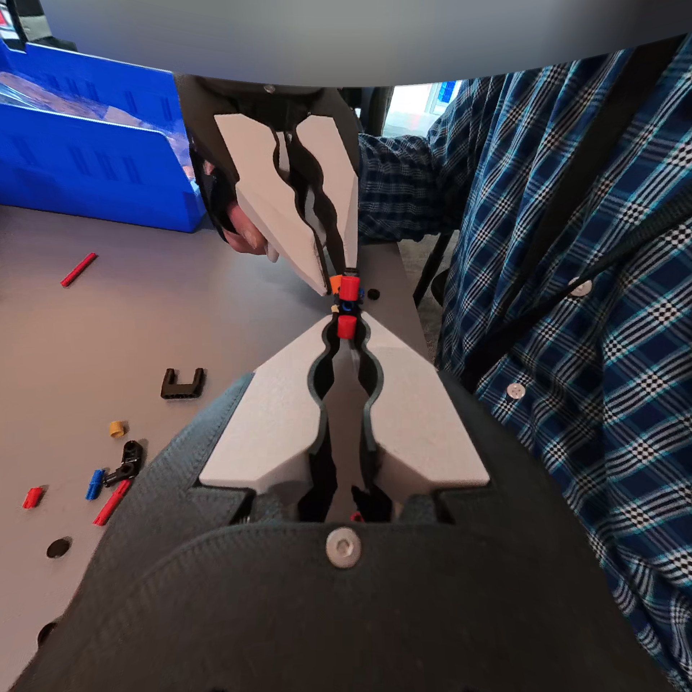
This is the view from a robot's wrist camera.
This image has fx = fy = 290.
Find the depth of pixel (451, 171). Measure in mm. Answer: Looks like 307 mm.
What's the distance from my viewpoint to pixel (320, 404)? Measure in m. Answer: 0.084 m, roughly.
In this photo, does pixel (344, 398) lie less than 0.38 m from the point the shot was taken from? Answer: Yes
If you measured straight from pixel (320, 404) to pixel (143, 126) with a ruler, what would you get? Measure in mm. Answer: About 517 mm apart.
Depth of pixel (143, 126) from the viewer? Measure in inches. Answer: Estimated at 15.5 in.
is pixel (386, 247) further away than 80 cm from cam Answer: No
